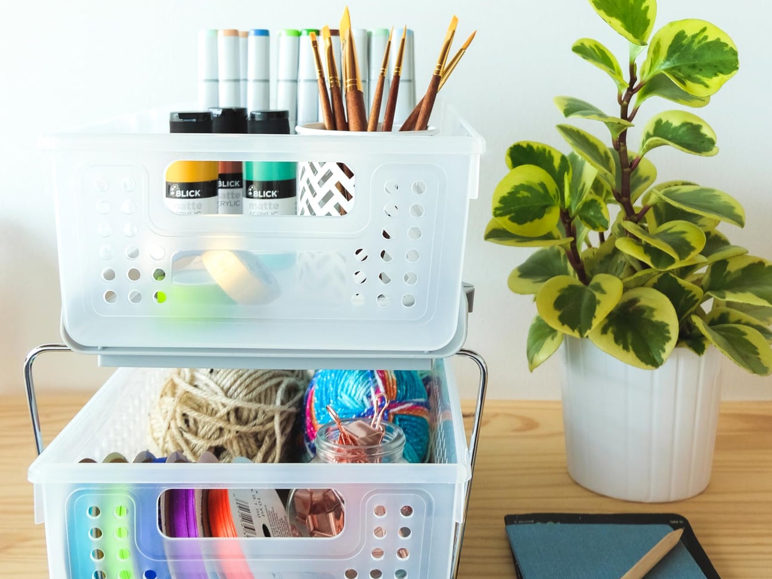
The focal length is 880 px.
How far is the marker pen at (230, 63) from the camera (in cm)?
68.4
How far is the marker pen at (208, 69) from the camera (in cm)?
70.7
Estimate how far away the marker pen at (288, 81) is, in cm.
71.4
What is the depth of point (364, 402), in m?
0.652
